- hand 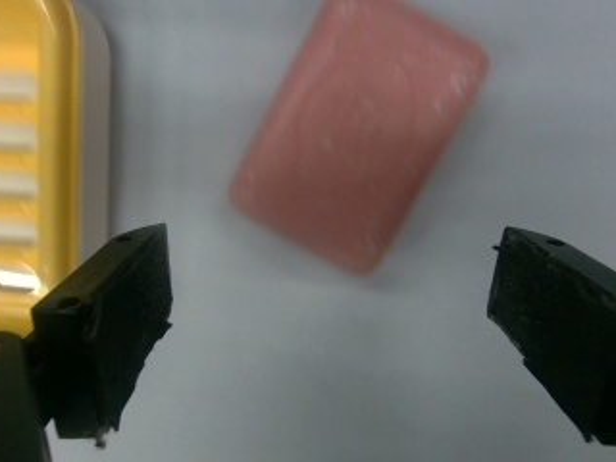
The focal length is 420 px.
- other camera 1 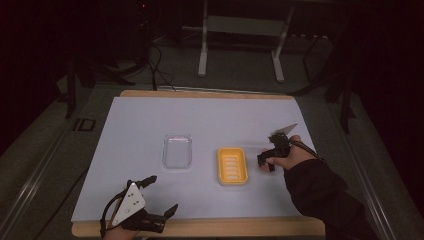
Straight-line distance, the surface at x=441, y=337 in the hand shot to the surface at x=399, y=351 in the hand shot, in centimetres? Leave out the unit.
1.6
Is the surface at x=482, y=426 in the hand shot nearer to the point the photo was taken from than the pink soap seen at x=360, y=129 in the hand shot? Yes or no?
No
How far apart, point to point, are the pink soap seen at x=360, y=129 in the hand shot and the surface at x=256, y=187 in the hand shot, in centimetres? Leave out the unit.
3.5
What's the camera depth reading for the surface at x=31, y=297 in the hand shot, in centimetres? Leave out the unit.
14.8
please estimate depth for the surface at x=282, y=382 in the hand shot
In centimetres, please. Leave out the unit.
16.2
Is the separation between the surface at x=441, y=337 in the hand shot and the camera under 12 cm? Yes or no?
No
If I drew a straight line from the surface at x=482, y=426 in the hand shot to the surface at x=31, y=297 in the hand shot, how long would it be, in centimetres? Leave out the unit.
17.6
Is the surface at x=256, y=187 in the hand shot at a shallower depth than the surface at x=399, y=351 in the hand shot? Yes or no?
Yes
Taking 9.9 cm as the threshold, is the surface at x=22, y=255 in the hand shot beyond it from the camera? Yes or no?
Yes
